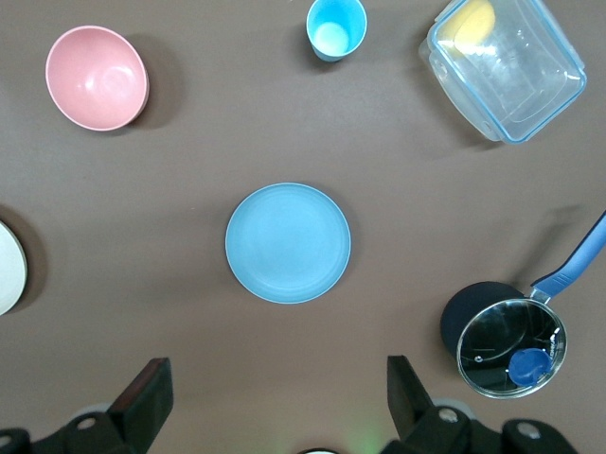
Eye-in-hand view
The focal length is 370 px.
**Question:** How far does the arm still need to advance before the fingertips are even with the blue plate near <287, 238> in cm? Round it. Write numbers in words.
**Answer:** Forty-five centimetres

